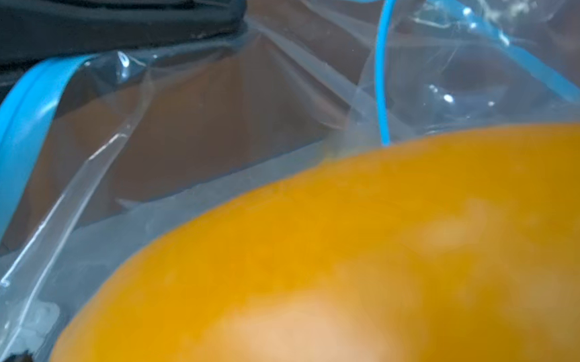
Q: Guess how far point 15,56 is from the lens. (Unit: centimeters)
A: roughly 9.3 cm
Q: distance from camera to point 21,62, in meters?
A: roughly 0.095 m
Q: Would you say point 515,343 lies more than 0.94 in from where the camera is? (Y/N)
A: Y
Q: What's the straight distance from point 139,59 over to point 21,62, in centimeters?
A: roughly 2.6 cm
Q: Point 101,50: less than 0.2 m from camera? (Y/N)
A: Y
